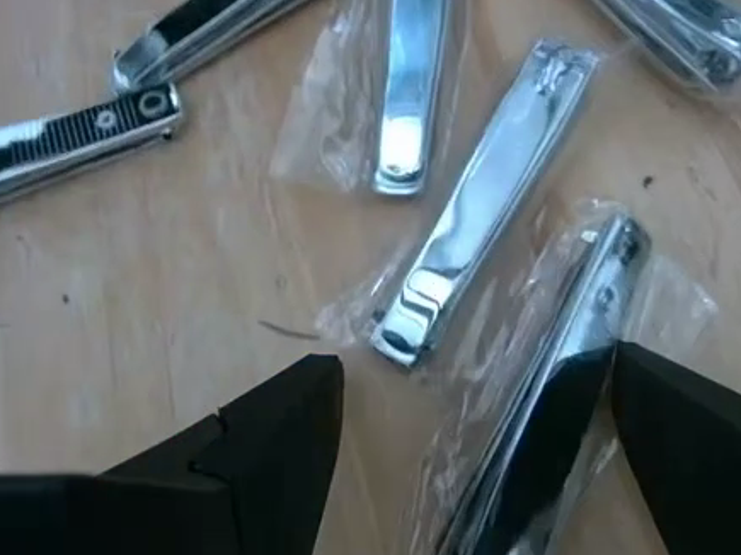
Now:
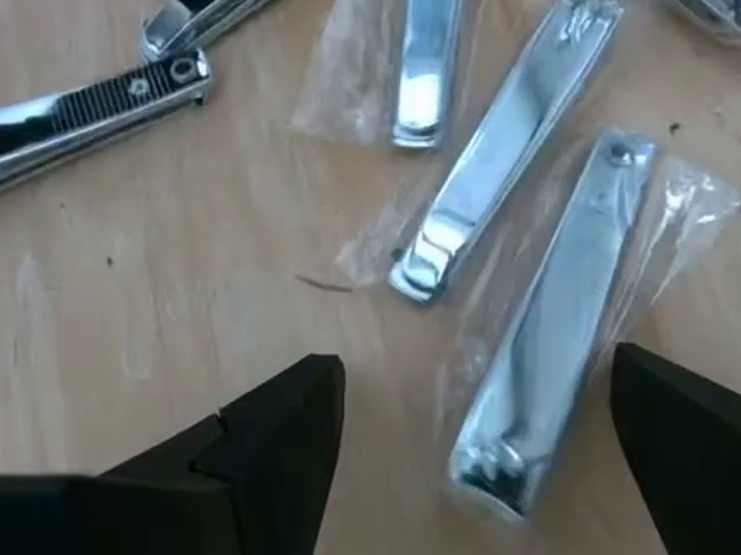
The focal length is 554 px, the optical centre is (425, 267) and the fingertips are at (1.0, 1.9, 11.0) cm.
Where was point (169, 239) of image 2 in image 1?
[132, 276]
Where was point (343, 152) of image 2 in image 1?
[316, 196]
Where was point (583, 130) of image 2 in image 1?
[563, 181]
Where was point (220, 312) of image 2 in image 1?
[178, 355]
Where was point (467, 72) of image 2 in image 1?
[449, 117]
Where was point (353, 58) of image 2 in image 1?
[334, 102]
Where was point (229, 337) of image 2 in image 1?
[185, 381]
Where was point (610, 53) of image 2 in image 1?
[586, 104]
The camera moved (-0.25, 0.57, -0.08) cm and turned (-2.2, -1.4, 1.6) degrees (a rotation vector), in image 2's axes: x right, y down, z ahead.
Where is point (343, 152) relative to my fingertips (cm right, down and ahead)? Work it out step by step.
In image 1: (316, 196)
Lens distortion: small
Corrected for the turn = (316, 196) rotated by (2.2, 1.4, -1.6) degrees = (327, 178)
Disparity in y = 178 - 152 = 26 px
Pixels from centre = 178 - 267 = -89 px
Depth = (focal length × move down - pixels from centre × move ahead) / disparity = (554 × 0.57 - (-89) × (-0.08)) / 26 = (315.78 - 7.12) / 26 = 308.66 / 26 = 11.9 cm
Right of the camera = (x - centre x) × depth / focal length = (343 - 425) × 11.9 / 554 = -1.8 cm
Down from the camera = (y - centre y) × depth / focal length = (152 - 267) × 11.9 / 554 = -2.5 cm
From the fingertips = (right, down, depth) - fingertips = (-1.8, -2.5, 11.9) - (1.0, 1.9, 11.0) = (-2.8, -4.4, 0.9) cm
If I closed now, would that point be between the fingertips? no
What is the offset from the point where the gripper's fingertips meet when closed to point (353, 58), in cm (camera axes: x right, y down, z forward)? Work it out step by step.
In image 1: (334, 102)
Lens distortion: small
Corrected for the turn = (334, 102) rotated by (2.2, 1.4, -1.6) degrees = (342, 82)
Disparity in y = 82 - 58 = 24 px
Pixels from centre = 82 - 267 = -185 px
Depth = (focal length × move down - pixels from centre × move ahead) / disparity = (554 × 0.57 - (-185) × (-0.08)) / 24 = (315.78 - 14.8) / 24 = 300.98 / 24 = 12.5 cm
Right of the camera = (x - centre x) × depth / focal length = (353 - 425) × 12.5 / 554 = -1.6 cm
Down from the camera = (y - centre y) × depth / focal length = (58 - 267) × 12.5 / 554 = -4.7 cm
From the fingertips = (right, down, depth) - fingertips = (-1.6, -4.7, 12.5) - (1.0, 1.9, 11.0) = (-2.6, -6.6, 1.5) cm
If I closed now, would that point be between the fingertips? no
